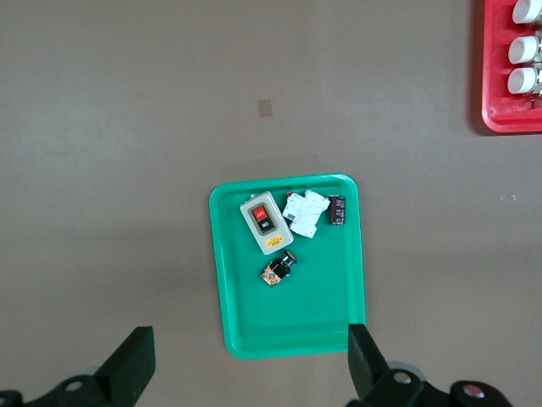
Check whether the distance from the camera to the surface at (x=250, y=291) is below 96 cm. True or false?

True

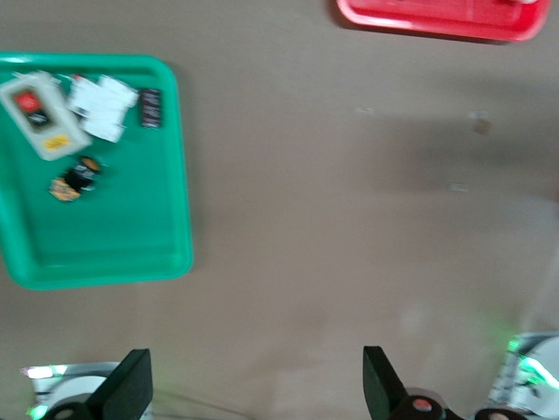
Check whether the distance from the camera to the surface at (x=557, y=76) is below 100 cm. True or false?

True

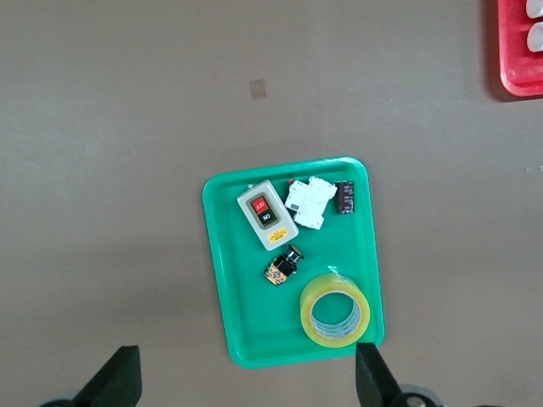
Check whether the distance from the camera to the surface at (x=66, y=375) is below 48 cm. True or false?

False

